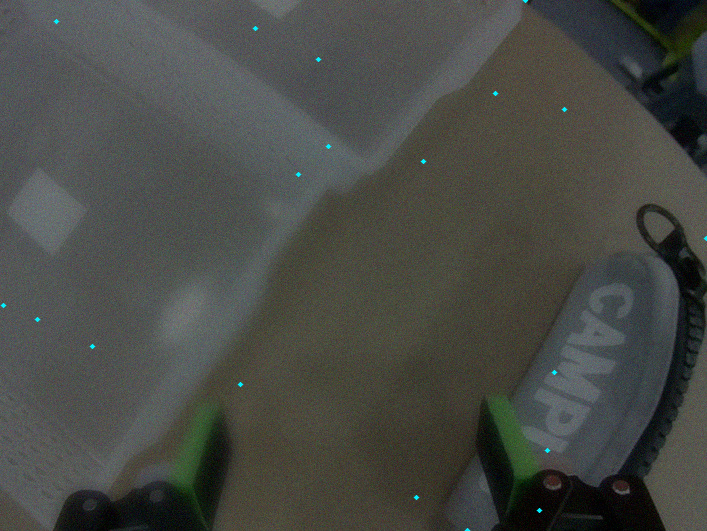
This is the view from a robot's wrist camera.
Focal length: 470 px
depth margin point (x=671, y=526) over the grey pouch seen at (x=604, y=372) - 4 centimetres
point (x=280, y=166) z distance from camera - 23 centimetres
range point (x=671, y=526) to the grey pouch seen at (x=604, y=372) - 20 centimetres
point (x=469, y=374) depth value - 27 centimetres
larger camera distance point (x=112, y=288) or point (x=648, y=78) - point (x=648, y=78)
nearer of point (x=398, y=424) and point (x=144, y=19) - point (x=144, y=19)
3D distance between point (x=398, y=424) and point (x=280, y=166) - 16 centimetres
